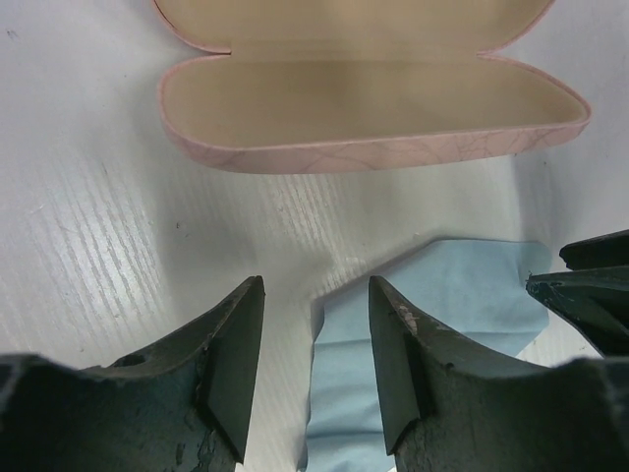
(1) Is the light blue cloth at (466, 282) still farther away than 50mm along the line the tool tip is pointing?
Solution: No
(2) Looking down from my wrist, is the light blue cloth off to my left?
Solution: No
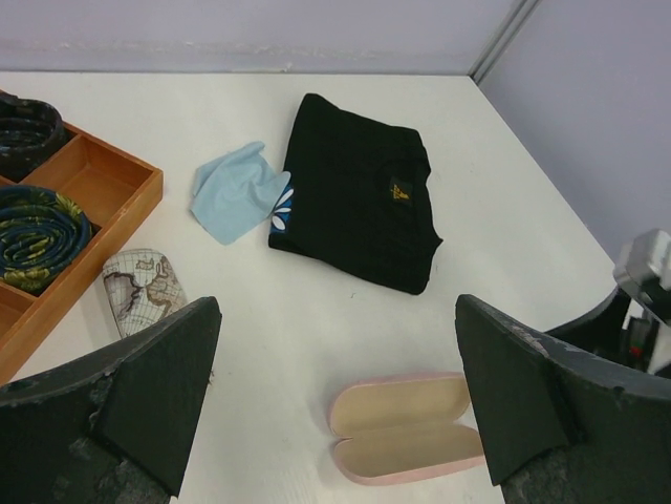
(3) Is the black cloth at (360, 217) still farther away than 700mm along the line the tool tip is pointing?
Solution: No
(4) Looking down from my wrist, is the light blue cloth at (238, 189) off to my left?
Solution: Yes
